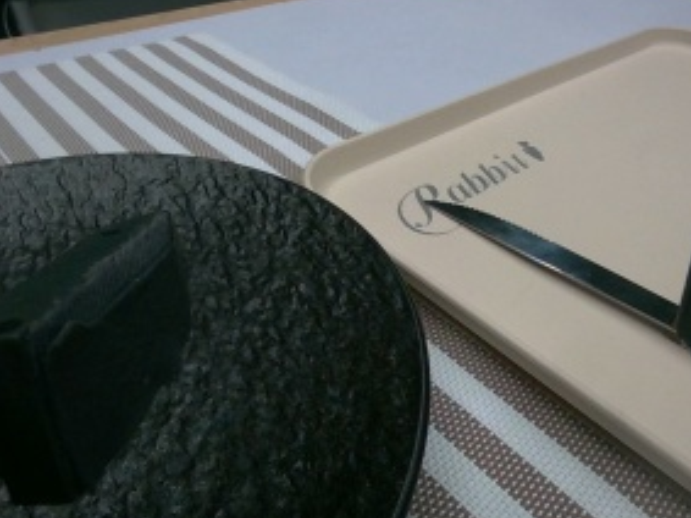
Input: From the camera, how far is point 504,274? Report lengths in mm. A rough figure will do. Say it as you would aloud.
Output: One hundred ninety-five millimetres.
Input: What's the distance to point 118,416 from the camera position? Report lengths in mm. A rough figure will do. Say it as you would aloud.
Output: Seventy-two millimetres.
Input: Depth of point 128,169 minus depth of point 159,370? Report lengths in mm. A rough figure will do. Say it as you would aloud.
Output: One hundred thirty-six millimetres.
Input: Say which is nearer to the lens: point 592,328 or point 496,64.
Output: Point 592,328.
